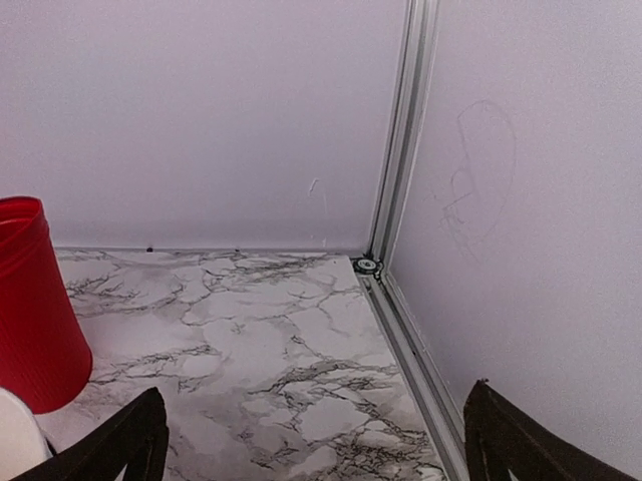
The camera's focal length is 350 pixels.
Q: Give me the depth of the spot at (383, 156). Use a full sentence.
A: The spot at (383, 156) lies at roughly 47.0 centimeters from the camera.
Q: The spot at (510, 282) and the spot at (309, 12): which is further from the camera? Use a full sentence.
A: In this photo, of the spot at (510, 282) and the spot at (309, 12), the more distant one is the spot at (309, 12).
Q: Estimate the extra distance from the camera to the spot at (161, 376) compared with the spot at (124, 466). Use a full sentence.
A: Seen from the camera, the spot at (161, 376) lies further off than the spot at (124, 466) by about 20.4 centimeters.
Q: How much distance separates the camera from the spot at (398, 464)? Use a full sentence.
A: The camera's distance to the spot at (398, 464) comes out to 21.9 centimeters.
